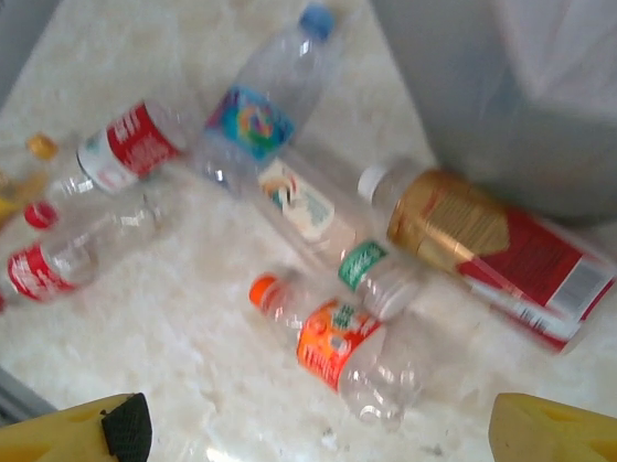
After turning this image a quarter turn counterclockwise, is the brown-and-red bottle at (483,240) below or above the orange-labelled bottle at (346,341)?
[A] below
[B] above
B
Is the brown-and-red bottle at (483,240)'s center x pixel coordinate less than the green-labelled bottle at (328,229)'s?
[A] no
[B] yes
A
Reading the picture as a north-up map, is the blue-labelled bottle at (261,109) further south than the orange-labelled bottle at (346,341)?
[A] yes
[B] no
B
